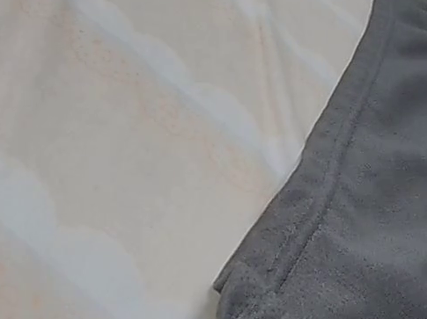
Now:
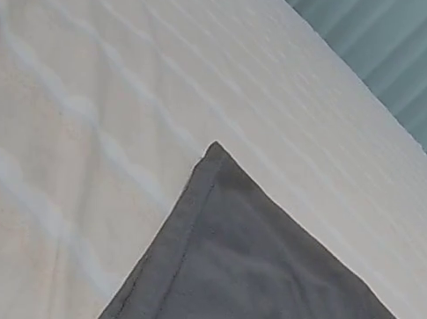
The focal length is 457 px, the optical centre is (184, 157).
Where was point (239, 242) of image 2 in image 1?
[406, 43]
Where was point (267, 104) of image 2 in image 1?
out of view
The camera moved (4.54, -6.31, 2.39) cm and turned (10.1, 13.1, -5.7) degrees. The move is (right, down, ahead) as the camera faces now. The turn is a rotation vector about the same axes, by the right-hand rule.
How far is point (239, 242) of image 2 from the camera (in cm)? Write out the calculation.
Same point in image 1: (406, 43)
Lens distortion: too large to triangulate
Depth ≈ 27.6 cm
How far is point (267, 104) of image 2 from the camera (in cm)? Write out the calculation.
Same point in image 1: out of view, so can't triangulate
Depth ≈ 51.1 cm
